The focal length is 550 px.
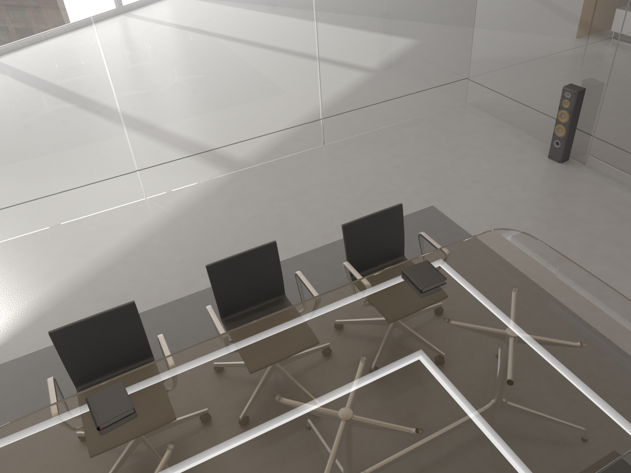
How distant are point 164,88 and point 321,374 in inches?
125

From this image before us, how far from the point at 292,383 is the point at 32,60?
3281 mm

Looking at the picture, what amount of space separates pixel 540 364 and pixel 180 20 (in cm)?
371

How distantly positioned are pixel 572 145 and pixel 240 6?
3.23 metres

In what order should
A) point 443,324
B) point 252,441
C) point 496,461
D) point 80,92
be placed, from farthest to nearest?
point 80,92 → point 443,324 → point 252,441 → point 496,461

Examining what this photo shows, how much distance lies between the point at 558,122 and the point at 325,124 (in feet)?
7.23

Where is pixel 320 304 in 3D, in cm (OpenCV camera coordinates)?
(2, 35, 279)

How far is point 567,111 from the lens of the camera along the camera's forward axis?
4845mm

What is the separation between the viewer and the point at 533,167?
5.09m

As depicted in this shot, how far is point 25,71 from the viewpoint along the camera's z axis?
4106mm

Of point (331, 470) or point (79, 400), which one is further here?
point (79, 400)

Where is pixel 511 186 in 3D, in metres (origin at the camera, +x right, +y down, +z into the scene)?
(1.75, -0.45, 4.86)

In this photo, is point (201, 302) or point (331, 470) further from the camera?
point (201, 302)

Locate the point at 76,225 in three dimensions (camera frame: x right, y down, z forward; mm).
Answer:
(-2108, -101, 4825)

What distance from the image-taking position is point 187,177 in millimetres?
5186

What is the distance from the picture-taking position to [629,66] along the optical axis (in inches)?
172

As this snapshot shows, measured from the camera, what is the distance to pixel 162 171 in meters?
5.03

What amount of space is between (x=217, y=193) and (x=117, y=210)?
91 cm

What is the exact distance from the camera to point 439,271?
9.45 feet

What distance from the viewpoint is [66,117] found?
441 centimetres

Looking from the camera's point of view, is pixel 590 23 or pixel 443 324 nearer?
pixel 443 324

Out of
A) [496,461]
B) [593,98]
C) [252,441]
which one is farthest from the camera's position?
[593,98]

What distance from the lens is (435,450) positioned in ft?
6.90
